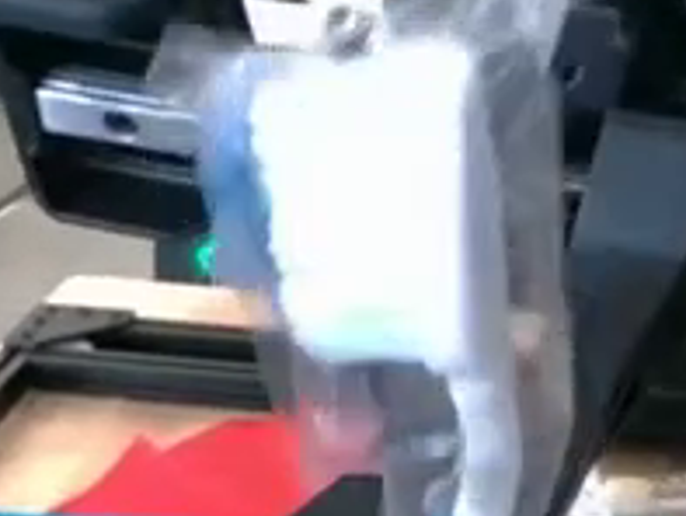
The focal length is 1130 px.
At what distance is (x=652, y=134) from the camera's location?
0.161 metres

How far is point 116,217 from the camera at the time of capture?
220mm

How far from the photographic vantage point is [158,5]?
179 mm

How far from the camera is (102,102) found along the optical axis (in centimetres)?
19.5

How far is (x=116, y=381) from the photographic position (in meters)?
0.649
